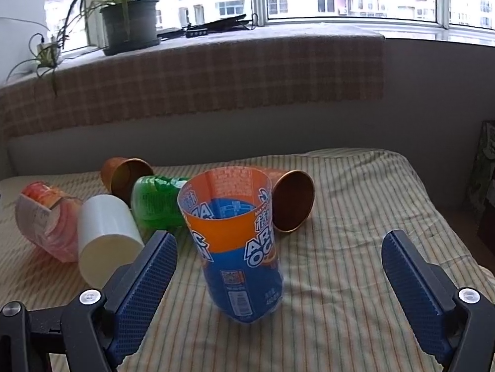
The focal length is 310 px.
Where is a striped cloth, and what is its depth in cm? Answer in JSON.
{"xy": [330, 369], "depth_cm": 18.5}
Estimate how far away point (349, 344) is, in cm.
20.3
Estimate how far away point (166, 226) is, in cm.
33.2
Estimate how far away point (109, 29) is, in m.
0.581
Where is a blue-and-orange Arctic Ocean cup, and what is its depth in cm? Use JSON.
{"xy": [226, 205], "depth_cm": 24.2}
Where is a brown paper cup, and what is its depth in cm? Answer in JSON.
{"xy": [118, 171], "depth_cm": 36.6}
